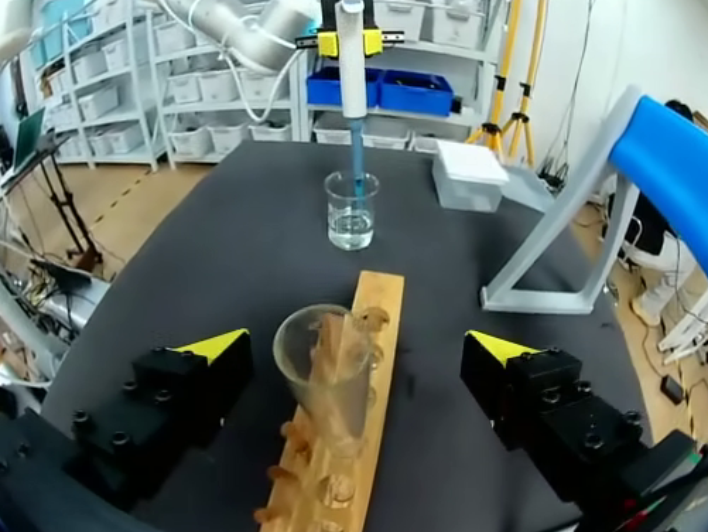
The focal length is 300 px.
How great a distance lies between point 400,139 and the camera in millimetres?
1719

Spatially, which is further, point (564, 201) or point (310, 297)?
point (310, 297)

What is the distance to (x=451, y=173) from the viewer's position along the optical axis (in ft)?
1.345

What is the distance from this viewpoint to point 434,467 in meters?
0.200

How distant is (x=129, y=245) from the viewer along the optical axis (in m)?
1.450

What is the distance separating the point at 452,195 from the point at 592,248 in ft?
6.075

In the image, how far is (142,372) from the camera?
8.6cm

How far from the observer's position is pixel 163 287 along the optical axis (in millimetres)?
320

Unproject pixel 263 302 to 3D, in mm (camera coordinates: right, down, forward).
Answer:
(-100, 41, 320)

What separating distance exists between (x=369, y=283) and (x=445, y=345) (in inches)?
4.67

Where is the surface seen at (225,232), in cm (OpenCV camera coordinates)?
(-18.4, -4.4, 39.7)

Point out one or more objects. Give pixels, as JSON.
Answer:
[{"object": "clear test tube", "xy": [325, 378]}]

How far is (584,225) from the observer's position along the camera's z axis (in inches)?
68.17

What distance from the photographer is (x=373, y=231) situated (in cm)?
41.1

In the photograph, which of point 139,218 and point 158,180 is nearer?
point 139,218

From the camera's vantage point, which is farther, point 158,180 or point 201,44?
point 158,180

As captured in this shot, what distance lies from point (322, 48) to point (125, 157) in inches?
114.55

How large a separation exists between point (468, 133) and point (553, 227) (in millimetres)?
2055
